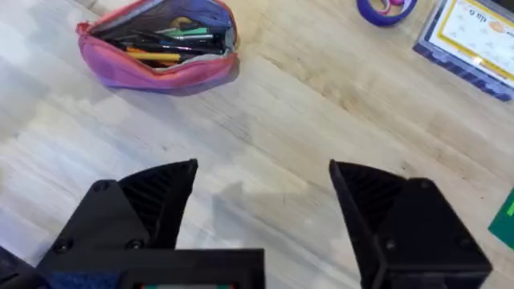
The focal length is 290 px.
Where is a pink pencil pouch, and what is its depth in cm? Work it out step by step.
Location: (120, 71)
Endpoints: (79, 44), (234, 44)
Apparent span = 234 - 79 = 155 px
Physical span ≈ 21.1 cm
Depth = focal length · physical span / apparent span = 290 · 21.1 / 155 = 39.5 cm
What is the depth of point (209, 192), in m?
0.453
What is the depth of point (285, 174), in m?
0.466
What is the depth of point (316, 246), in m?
0.455
